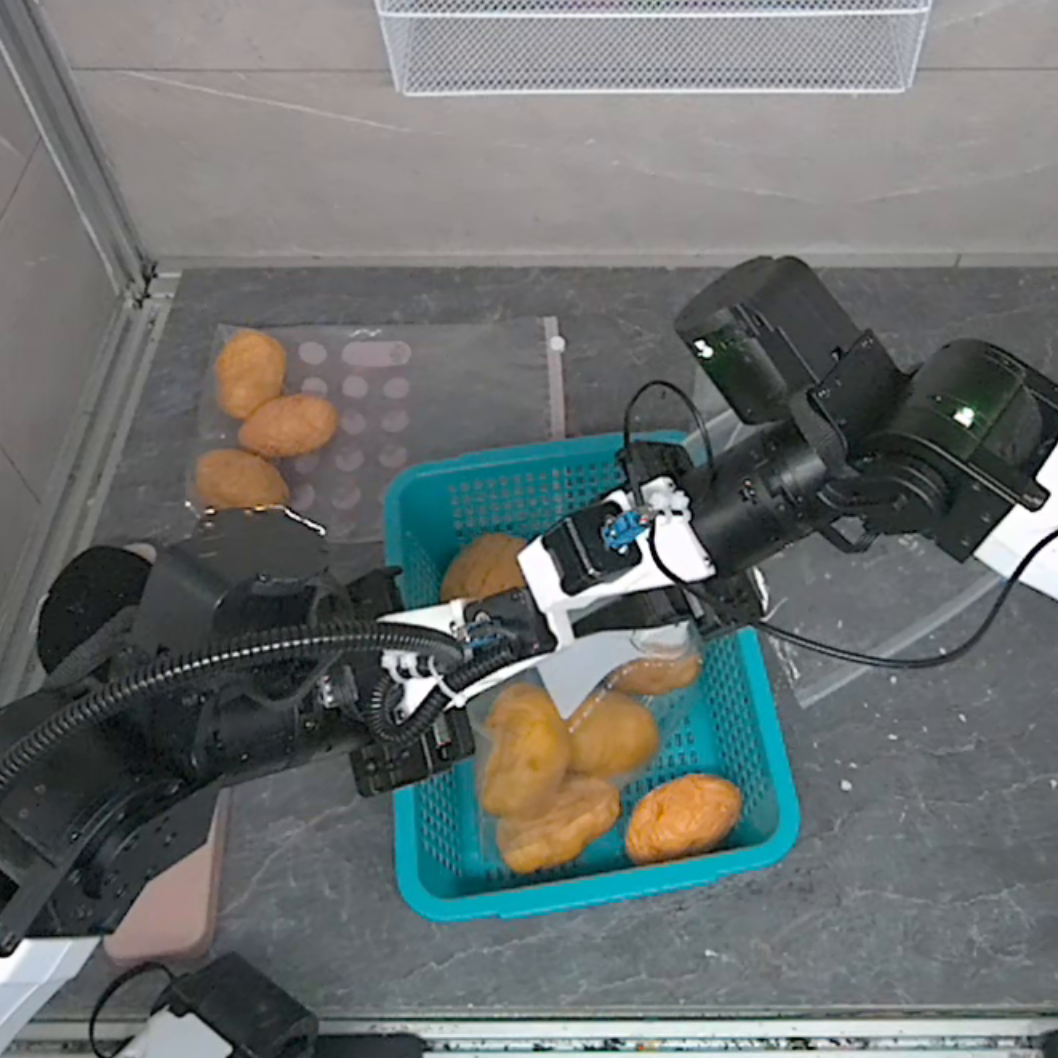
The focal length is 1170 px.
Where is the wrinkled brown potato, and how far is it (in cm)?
(252, 362), 108.5 cm
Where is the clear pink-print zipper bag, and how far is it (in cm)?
(308, 424), 104.5 cm
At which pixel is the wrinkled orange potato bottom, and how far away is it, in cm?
(685, 817), 80.9 cm
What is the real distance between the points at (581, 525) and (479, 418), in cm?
62.6
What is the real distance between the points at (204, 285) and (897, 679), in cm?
79.9
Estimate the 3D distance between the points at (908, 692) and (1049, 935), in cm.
19.4
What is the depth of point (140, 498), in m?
1.056
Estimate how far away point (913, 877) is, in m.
0.845
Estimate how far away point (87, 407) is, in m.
1.184
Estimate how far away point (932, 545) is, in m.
0.505
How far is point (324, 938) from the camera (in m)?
0.817
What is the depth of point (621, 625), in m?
0.577
